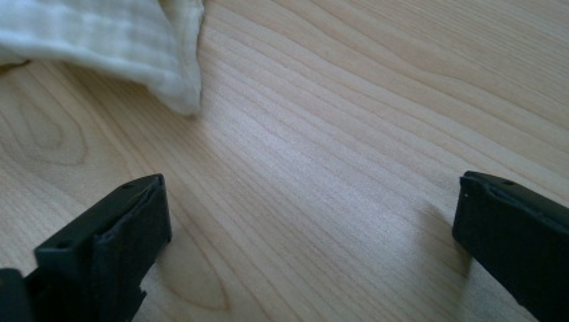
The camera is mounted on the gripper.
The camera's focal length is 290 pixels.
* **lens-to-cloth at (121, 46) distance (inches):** 3.6
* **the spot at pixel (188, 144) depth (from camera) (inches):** 4.3
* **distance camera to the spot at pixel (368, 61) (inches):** 5.1
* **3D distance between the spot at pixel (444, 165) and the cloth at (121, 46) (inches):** 4.6
